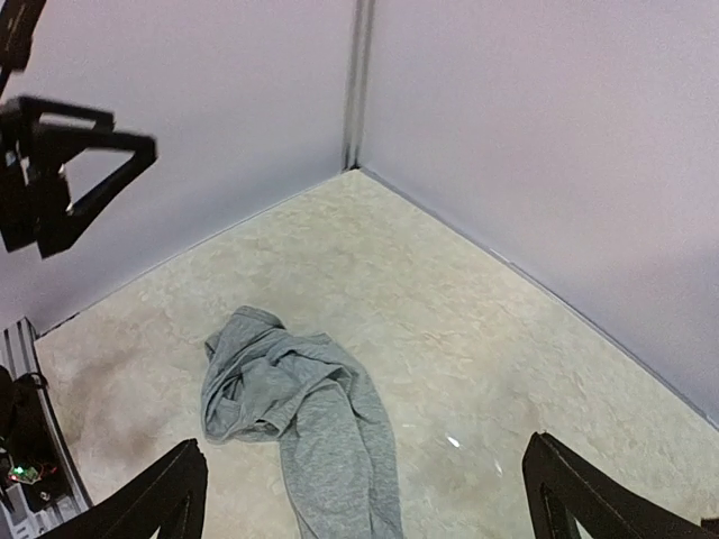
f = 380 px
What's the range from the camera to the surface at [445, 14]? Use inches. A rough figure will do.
It's roughly 20 in from the lens.
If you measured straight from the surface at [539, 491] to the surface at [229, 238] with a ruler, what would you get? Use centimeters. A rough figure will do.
It's about 62 cm.
